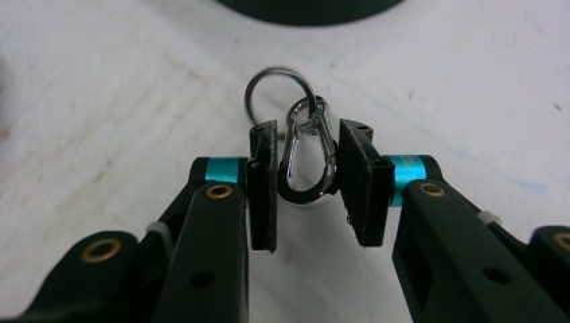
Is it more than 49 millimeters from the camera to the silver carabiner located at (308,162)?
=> yes
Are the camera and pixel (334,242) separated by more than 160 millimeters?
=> no
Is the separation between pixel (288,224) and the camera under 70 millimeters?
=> no
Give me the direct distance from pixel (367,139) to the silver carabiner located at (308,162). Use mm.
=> 30 millimeters
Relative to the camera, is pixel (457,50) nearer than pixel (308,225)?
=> no
